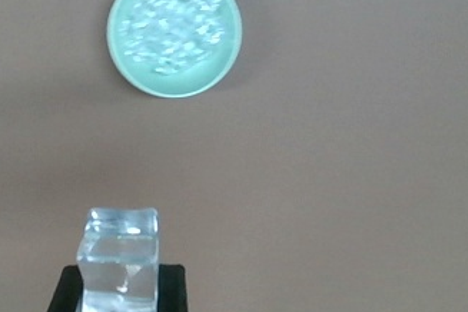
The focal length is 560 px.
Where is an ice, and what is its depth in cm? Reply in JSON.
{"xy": [119, 248], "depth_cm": 16.2}
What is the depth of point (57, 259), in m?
0.67
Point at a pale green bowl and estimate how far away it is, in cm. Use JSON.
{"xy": [202, 76], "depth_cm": 59.2}
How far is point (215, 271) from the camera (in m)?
0.67
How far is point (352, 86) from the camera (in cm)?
62.9
